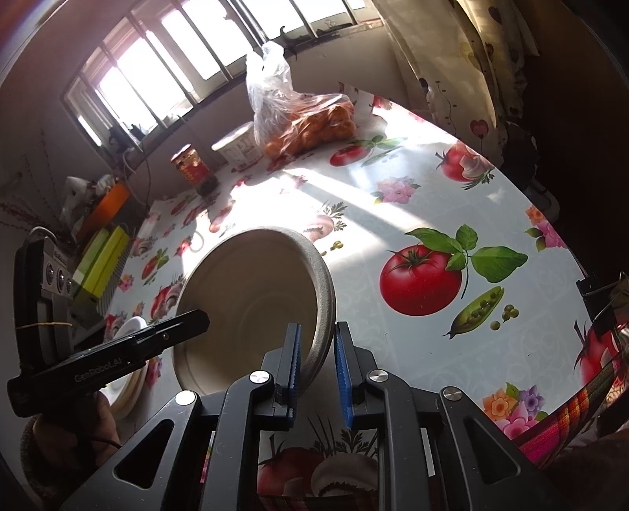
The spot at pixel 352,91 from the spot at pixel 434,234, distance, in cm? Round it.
About 49 centimeters.

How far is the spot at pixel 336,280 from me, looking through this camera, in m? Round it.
About 0.22 meters.

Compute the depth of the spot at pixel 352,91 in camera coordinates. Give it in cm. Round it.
About 47 centimeters.

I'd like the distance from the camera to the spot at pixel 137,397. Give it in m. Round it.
About 0.23 meters.

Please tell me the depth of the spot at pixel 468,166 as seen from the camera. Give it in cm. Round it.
About 22 centimeters.

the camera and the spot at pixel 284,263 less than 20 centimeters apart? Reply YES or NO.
YES.

